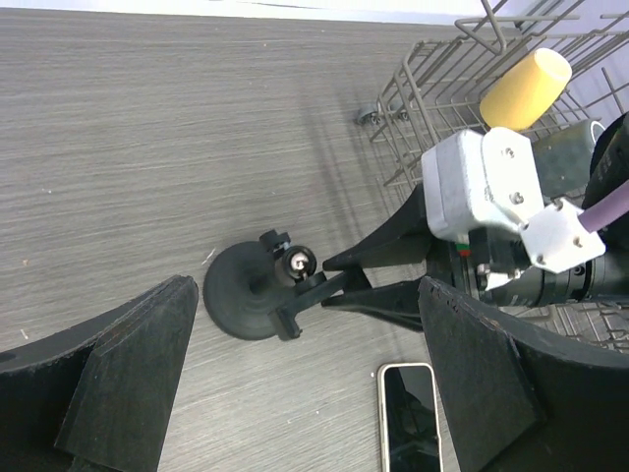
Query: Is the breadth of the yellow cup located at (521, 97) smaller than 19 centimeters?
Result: yes
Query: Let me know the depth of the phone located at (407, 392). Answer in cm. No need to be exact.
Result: 46 centimeters
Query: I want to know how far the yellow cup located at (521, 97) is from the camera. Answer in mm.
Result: 526 millimeters
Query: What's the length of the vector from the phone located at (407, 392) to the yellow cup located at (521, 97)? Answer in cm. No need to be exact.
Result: 42 centimeters
